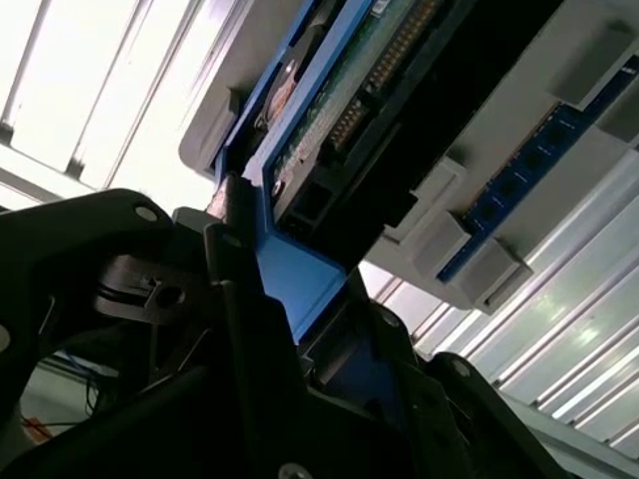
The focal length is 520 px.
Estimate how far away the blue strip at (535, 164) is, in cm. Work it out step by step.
Physical size ≈ 1.8 cm
Edges: (520, 150), (545, 173)
Apparent size = √((545 - 520)² + (173 - 150)²) = 34 px
Distance = focal length · physical size / apparent size = 520 · 1.8 / 34 = 27.5 cm
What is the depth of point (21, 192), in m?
0.287
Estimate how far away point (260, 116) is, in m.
0.211
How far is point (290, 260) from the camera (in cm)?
12.7
